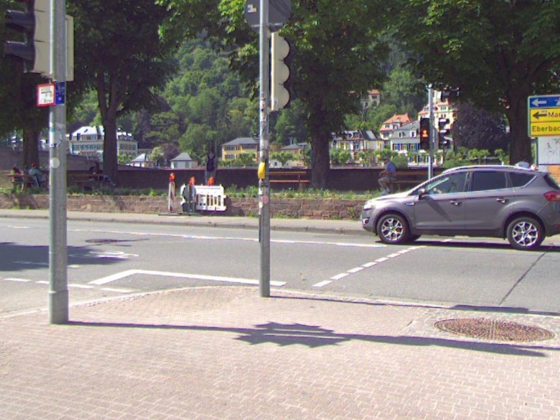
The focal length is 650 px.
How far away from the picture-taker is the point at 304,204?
21859 mm

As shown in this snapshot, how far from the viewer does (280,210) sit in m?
22.2

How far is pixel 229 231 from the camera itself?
16154 mm

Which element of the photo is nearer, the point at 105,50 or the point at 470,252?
the point at 470,252

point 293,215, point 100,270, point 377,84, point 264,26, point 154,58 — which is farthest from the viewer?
point 154,58

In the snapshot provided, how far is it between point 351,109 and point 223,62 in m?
5.84

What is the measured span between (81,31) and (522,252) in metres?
21.3

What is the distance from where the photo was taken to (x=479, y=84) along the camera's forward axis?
917 inches

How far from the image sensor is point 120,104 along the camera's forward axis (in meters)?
33.1

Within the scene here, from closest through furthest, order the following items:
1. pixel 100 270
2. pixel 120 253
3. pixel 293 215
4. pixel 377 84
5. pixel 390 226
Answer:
1. pixel 100 270
2. pixel 120 253
3. pixel 390 226
4. pixel 293 215
5. pixel 377 84

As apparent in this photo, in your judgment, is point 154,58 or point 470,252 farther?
point 154,58

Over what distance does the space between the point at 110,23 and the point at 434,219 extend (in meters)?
19.2

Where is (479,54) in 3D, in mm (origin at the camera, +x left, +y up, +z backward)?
(-7928, 5989, -26260)

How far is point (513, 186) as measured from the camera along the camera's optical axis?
13755 millimetres

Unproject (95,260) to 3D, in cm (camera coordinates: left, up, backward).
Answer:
(312, -82, -1085)

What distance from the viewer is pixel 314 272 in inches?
380

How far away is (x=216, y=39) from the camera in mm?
26868

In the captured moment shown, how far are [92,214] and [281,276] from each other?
14046mm

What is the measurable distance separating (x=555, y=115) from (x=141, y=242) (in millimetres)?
12124

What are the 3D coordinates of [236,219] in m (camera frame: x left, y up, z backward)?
(1.35, -0.28, -19.60)

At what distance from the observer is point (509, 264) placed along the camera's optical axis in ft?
34.3

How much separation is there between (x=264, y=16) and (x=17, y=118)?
27.7 m
